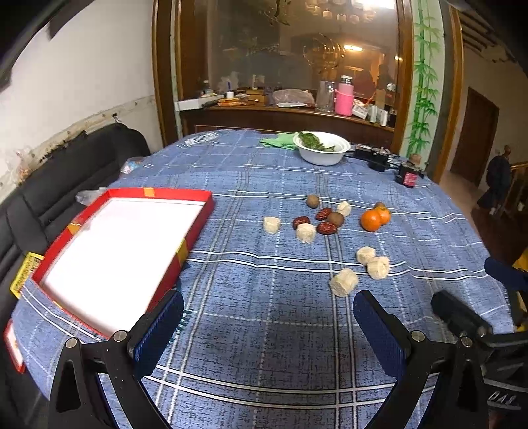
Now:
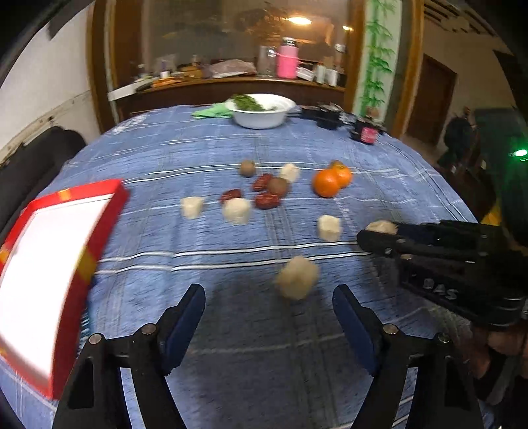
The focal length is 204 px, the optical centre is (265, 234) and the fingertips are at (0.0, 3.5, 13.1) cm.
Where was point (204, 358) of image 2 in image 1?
[275, 327]
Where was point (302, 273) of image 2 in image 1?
[346, 281]
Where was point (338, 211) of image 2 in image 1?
[377, 243]
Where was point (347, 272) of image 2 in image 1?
[377, 285]
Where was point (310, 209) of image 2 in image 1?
[356, 238]
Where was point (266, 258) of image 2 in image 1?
[323, 268]
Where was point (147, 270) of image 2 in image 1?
[236, 264]
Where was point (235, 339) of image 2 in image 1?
[297, 317]
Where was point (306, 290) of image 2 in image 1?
[347, 292]
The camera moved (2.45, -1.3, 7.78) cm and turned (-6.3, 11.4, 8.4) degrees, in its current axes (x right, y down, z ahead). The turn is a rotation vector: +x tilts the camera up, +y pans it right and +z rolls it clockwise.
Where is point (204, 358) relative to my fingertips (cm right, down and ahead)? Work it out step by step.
Same point in image 1: (275, 327)
Lens distortion: too large to triangulate
Depth by eye ≈ 11.2 cm
Right of the camera ≈ -4.0 cm
Down from the camera ≈ 8.2 cm
From the fingertips = (right, down, depth) − fingertips = (-4.0, 8.2, 11.2) − (0.0, 3.5, 13.1) = (-4.0, 4.7, -1.9) cm
If I closed now, would that point be between the fingertips? no
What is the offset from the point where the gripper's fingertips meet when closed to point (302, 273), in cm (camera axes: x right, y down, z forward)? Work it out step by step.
Same point in image 1: (346, 281)
Lens distortion: too large to triangulate
Depth by eye ≈ 13.8 cm
Right of the camera = (x − centre x) × depth / focal length = (302 − 265) × 13.8 / 204 = 2.5 cm
Down from the camera = (y − centre y) × depth / focal length = (273 − 234) × 13.8 / 204 = 2.6 cm
From the fingertips = (right, down, depth) − fingertips = (2.5, 2.6, 13.8) − (0.0, 3.5, 13.1) = (2.5, -0.9, 0.7) cm
If I closed now, would that point be between the fingertips? maybe
